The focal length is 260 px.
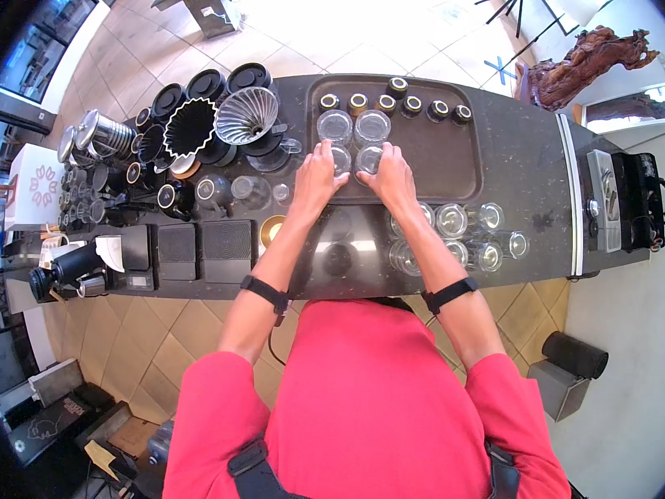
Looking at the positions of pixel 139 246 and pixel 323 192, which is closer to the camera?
pixel 323 192

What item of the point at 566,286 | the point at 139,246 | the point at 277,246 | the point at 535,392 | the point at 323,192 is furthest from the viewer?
the point at 566,286

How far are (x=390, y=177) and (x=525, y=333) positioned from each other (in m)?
1.967

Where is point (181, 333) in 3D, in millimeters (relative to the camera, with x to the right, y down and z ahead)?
(-1081, 584, 1527)

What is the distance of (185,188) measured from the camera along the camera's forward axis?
0.603 metres

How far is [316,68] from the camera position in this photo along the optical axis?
1440mm

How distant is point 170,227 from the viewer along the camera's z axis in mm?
593

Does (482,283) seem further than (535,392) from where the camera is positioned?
Yes

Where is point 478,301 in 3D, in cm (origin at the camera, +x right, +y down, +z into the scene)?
(20.9, 7.5, 32.0)

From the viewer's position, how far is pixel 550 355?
1350 mm

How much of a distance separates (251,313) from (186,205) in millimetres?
445

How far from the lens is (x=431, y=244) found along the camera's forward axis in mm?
374

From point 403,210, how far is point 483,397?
0.999 ft

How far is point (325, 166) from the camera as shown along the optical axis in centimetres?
43.3

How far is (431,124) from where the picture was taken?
589mm

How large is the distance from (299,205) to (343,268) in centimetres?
85.8

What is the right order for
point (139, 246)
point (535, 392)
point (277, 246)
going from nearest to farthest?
point (535, 392) → point (277, 246) → point (139, 246)

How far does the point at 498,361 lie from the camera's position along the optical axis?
0.863 ft

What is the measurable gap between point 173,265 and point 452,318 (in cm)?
66.7

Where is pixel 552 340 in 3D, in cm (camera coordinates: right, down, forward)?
(168.4, 70.3, 133.5)

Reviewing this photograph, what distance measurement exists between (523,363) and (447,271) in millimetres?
1978

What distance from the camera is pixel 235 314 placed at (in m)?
0.332

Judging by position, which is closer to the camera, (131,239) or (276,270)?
(276,270)
